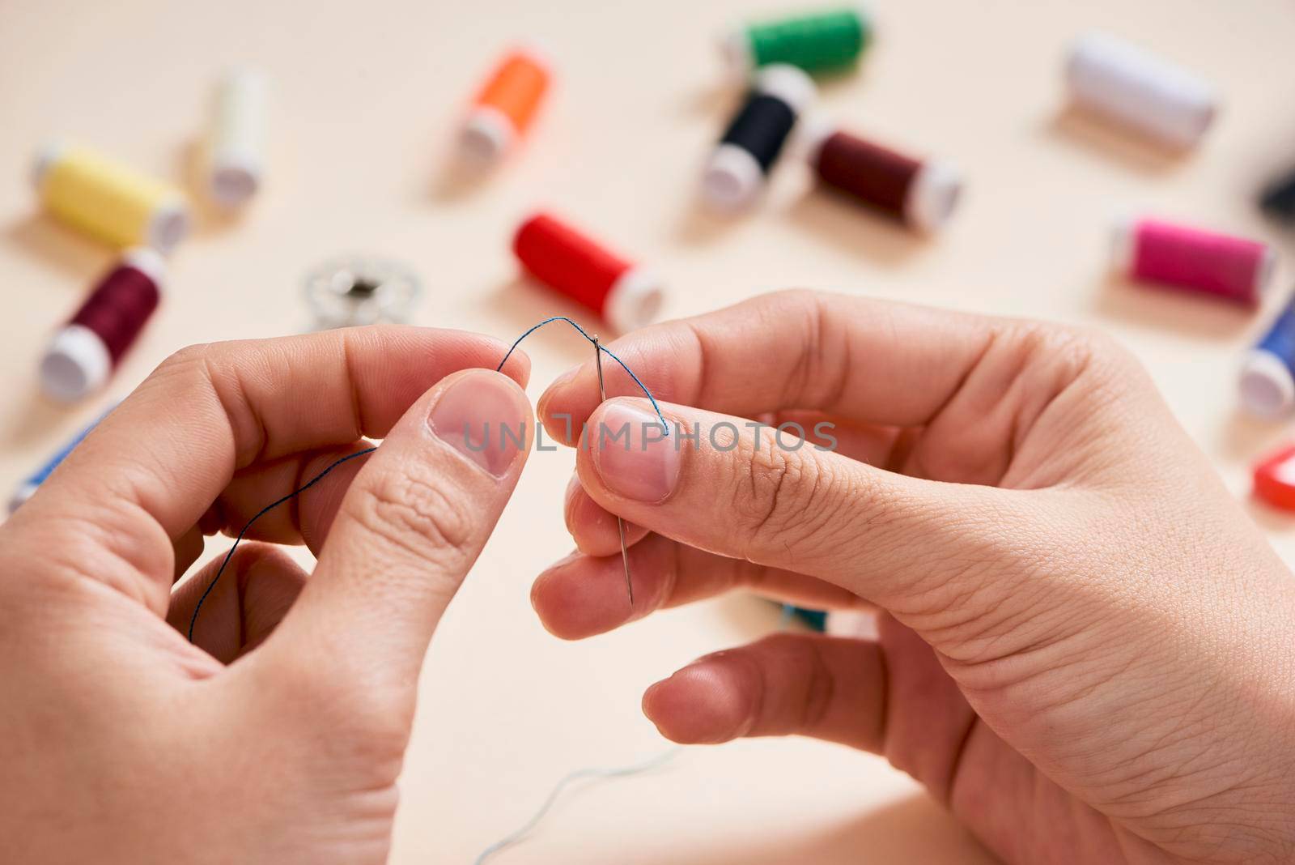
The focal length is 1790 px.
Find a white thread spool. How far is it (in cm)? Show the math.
Location: (1140, 90)
Edge pixels: (1068, 57), (1210, 123)
Apparent size = √((1210 − 1068)² + (123 − 57)²) = 157 px
Physical size ≈ 3.6 cm
Depth = focal length × physical size / apparent size = 1790 × 3.6 / 157 = 41.0 cm
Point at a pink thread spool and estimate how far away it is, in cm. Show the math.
Location: (1193, 259)
Edge pixels: (1114, 242), (1271, 274)
Apparent size = √((1271 − 1114)² + (274 − 242)²) = 160 px
Physical size ≈ 3.4 cm
Depth = focal length × physical size / apparent size = 1790 × 3.4 / 160 = 38.0 cm
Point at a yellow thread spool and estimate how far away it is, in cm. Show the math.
Location: (109, 198)
Edge pixels: (36, 166), (187, 231)
Apparent size = √((187 − 36)² + (231 − 166)²) = 164 px
Physical size ≈ 3.4 cm
Depth = focal length × physical size / apparent size = 1790 × 3.4 / 164 = 37.1 cm
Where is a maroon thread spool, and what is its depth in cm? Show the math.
Location: (103, 326)
Edge pixels: (51, 397), (157, 254)
Apparent size = √((157 − 51)² + (397 − 254)²) = 178 px
Physical size ≈ 3.5 cm
Depth = focal length × physical size / apparent size = 1790 × 3.5 / 178 = 35.2 cm
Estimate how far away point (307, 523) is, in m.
0.29
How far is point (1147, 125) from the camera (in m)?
0.42
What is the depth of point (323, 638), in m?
0.24
